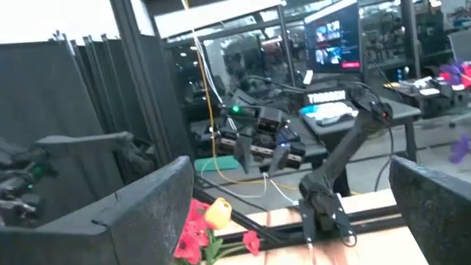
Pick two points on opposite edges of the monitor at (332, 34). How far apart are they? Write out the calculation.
Real span ≈ 30.9 cm
Edges: (330, 5), (335, 72)
Span in pixels = √((335 − 330)² + (72 − 5)²) = 67 px
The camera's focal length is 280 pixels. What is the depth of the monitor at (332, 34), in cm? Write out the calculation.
Distance from the camera = focal length × real span ÷ span in pixels = 280 × 30.9 ÷ 67 = 129.1 cm
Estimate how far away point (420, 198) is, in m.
0.09
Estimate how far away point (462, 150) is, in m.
0.31
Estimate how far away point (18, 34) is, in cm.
187.1
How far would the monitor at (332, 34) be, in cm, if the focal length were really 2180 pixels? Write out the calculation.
Distance from the camera = focal length × real span ÷ span in pixels = 2180 × 30.9 ÷ 67 = 1005.4 cm
